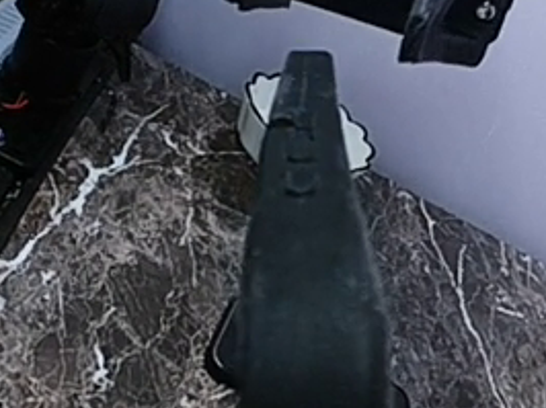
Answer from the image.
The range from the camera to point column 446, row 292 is 64.9 cm.
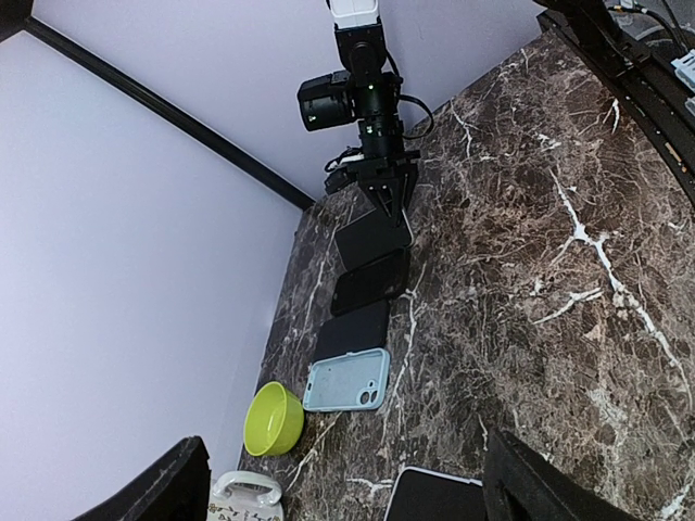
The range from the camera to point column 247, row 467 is 54.7 cm.
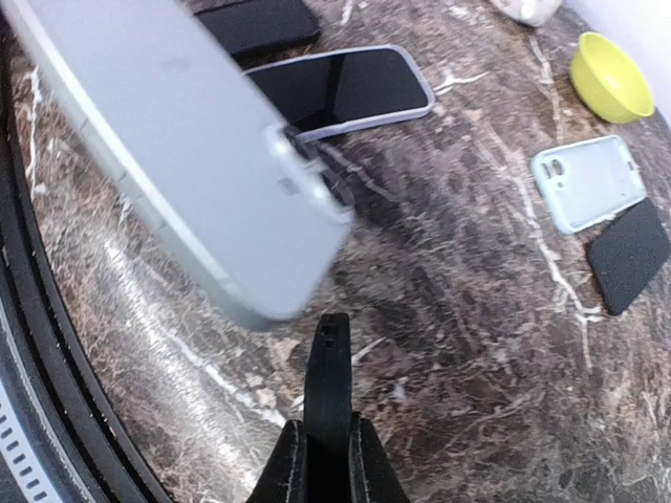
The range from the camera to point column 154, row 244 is 22.7 cm.
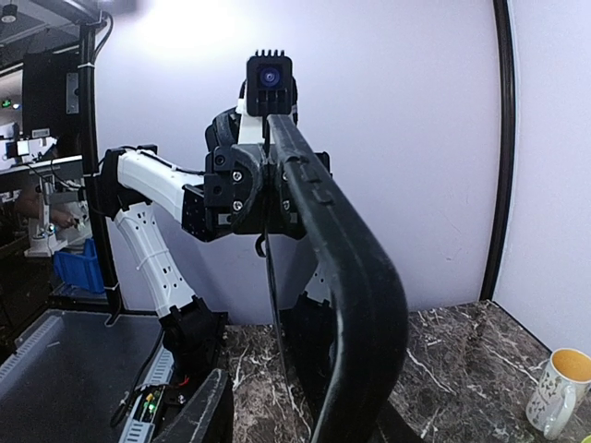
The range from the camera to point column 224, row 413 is 8.6 cm.
